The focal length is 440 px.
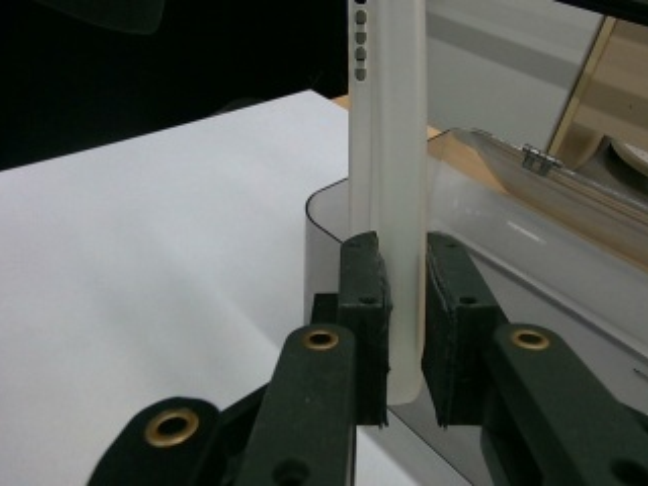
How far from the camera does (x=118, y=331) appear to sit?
0.945 feet

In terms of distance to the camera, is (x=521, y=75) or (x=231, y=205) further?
(x=521, y=75)

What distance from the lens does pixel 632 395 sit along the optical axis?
26.7cm

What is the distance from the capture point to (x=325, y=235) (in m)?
0.221

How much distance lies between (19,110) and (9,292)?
0.829 meters

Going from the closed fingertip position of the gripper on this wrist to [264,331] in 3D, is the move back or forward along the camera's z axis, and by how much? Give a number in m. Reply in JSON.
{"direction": "forward", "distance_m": 0.182}

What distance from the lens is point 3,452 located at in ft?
0.758

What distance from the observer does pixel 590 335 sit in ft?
0.993

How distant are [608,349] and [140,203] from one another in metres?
0.384

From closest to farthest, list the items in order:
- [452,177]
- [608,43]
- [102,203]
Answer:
1. [452,177]
2. [102,203]
3. [608,43]

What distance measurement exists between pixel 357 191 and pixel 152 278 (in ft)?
0.736

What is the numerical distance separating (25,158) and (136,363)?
3.128 feet

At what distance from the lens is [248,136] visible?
0.486 meters

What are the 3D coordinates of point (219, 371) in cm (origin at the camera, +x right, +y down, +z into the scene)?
(-6.2, 7.7, 26.9)

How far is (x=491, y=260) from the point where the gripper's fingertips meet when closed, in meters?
0.274

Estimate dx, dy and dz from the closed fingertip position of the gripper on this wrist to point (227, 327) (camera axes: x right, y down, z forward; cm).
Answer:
(-8.0, 4.9, 18.3)

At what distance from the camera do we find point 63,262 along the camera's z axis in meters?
0.331

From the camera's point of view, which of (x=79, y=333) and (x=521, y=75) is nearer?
(x=79, y=333)

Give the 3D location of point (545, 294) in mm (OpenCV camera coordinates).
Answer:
(172, 40, 327)

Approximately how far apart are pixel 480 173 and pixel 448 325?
29.4 cm

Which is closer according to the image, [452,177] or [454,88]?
[452,177]

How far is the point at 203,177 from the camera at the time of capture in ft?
1.389

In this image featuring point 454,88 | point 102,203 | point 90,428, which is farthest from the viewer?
point 454,88

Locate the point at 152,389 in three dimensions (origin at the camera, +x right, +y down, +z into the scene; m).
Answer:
(-0.097, 0.084, 0.259)

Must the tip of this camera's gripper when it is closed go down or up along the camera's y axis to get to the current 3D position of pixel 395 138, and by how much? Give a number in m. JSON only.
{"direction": "up", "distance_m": 0.025}

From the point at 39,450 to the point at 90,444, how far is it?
23 millimetres

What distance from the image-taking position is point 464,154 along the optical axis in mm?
332
